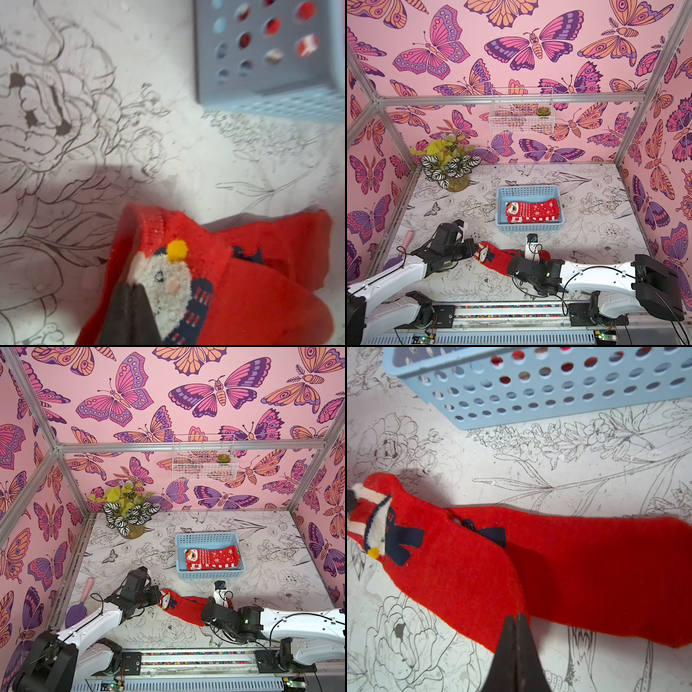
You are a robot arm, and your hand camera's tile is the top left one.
**What's the distance to the round yellow pom-pom at 178,248 from the camera position? Roughly is fine.**
125 millimetres

**How far are the spot at pixel 296,341 and the round yellow pom-pom at 178,248 from each other? Roughly is fine.**
166 millimetres

**Going by depth from the camera, is the spot at pixel 148,157 the nearer one relative to the spot at pixel 296,341?**
yes

**What's the depth to the spot at pixel 205,51? Roughly is fine.**
166 millimetres

**How far off is the spot at pixel 148,157 from the spot at pixel 205,51? Roughly is fine.**
77 millimetres

**distance camera the spot at pixel 188,67
Roughly is fine.**
173 millimetres

**please estimate depth for the spot at pixel 169,103
Roughly is fine.**
163 millimetres

**How far back from the lens is the spot at pixel 202,81? Roughly is fine.**
171 millimetres

